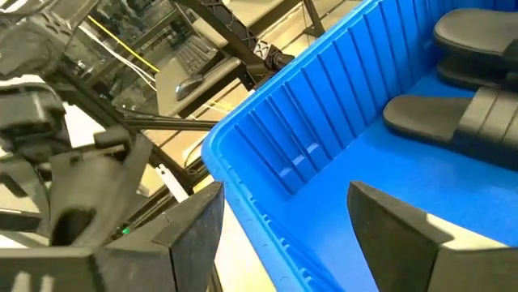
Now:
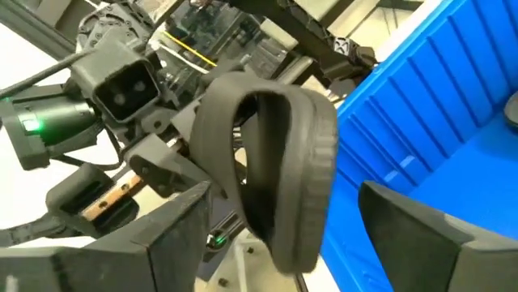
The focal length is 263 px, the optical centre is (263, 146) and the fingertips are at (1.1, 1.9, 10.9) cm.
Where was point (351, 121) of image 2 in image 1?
[269, 104]
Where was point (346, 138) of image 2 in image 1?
[263, 119]
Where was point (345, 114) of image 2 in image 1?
[261, 97]
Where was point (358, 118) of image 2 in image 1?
[275, 101]
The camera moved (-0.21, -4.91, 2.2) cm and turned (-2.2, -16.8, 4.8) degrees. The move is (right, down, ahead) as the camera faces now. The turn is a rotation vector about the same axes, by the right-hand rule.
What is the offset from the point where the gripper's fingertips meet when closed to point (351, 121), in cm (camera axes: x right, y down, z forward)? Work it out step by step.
Match in image 1: (269, 104)
Lens distortion: small
Without the rotation = (269, 104) rotated by (2.2, 16.8, -4.8) degrees = (345, 87)
Shift in y = 87 − 121 = -34 px
Pixels from centre = 87 − 146 = -59 px
Depth = (focal length × move down − pixels from centre × move ahead) / shift = (263 × (-4.91) − (-59) × 2.2) / (-34) = (-1291.33 − (-129.8)) / (-34) = -1161.53 / (-34) = 34.2 cm
Right of the camera = (x − centre x) × depth / focal length = (351 − 263) × 34.2 / 263 = 11.4 cm
Down from the camera = (y − centre y) × depth / focal length = (121 − 146) × 34.2 / 263 = -3.3 cm
From the fingertips = (right, down, depth) − fingertips = (11.4, -3.3, 34.2) − (1.1, 1.9, 10.9) = (10.3, -5.2, 23.3) cm
Between the fingers? no
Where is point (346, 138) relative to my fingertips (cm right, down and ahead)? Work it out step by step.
Match in image 1: (263, 119)
Lens distortion: small
Without the rotation = (263, 119) rotated by (2.2, 16.8, -4.8) degrees = (340, 104)
Shift in y = 104 − 138 = -34 px
Pixels from centre = 104 − 146 = -42 px
Depth = (focal length × move down − pixels from centre × move ahead) / shift = (263 × (-4.91) − (-42) × 2.2) / (-34) = (-1291.33 − (-92.4)) / (-34) = -1198.93 / (-34) = 35.3 cm
Right of the camera = (x − centre x) × depth / focal length = (346 − 263) × 35.3 / 263 = 11.1 cm
Down from the camera = (y − centre y) × depth / focal length = (138 − 146) × 35.3 / 263 = -1.1 cm
From the fingertips = (right, down, depth) − fingertips = (11.1, -1.1, 35.3) − (1.1, 1.9, 10.9) = (10.0, -3.0, 24.4) cm
Between the fingers? no
